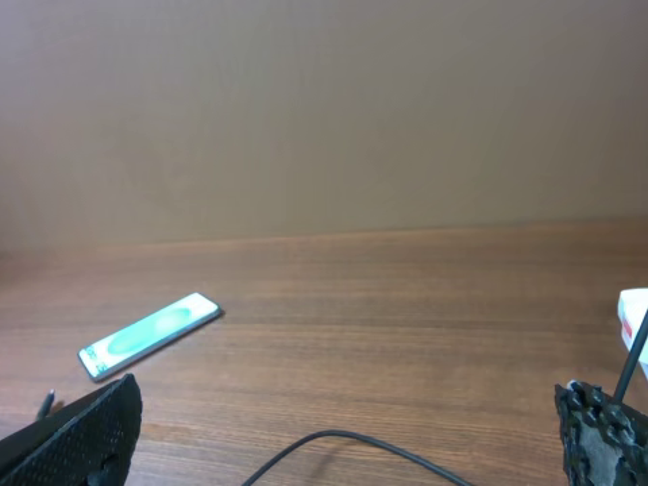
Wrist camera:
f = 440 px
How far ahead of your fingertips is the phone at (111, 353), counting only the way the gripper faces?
29.4 cm

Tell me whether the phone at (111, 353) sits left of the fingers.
yes

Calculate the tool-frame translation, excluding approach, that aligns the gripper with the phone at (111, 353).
left: 25.5 cm / down: 22.5 cm

